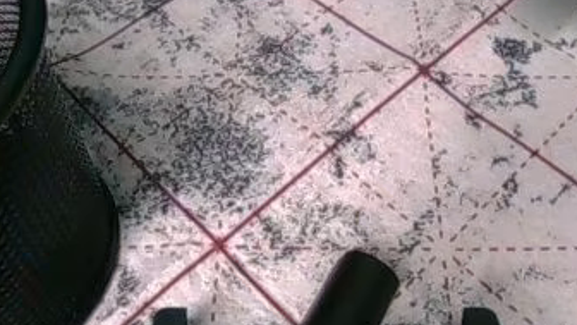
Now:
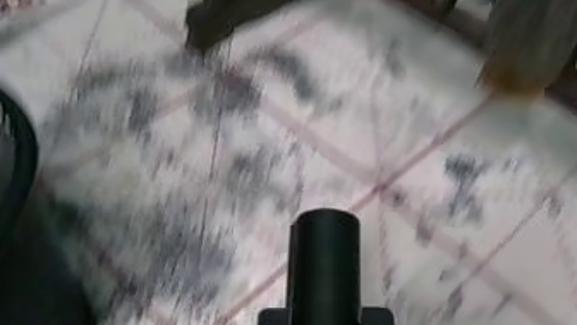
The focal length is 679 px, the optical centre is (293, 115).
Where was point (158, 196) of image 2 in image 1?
[180, 82]
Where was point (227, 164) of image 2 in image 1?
[253, 47]
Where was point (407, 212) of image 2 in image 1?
[455, 94]
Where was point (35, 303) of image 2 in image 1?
[51, 186]
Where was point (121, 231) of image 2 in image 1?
[141, 119]
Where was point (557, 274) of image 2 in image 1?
out of view
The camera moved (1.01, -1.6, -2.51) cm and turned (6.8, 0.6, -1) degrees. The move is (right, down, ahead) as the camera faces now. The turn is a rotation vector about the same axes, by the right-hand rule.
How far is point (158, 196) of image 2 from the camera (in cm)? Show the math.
In image 1: (180, 82)
Lens distortion: small
With the camera's turn undone = (180, 82) rotated by (-6.8, -0.6, 1) degrees = (172, 161)
Disparity in y = 161 - 196 = -35 px
Pixels from centre = 161 - 115 = 46 px
Depth = (focal length × move down - pixels from centre × move ahead) / disparity = (679 × (-1.6) - 46 × (-2.51)) / (-35) = (-1086.4 - (-115.46)) / (-35) = -970.94 / (-35) = 27.7 cm
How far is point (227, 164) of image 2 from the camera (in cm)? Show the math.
In image 1: (253, 47)
Lens distortion: small
With the camera's turn undone = (253, 47) rotated by (-6.8, -0.6, 1) degrees = (247, 127)
Disparity in y = 127 - 164 = -37 px
Pixels from centre = 127 - 115 = 12 px
Depth = (focal length × move down - pixels from centre × move ahead) / disparity = (679 × (-1.6) - 12 × (-2.51)) / (-37) = (-1086.4 - (-30.12)) / (-37) = -1056.28 / (-37) = 28.5 cm
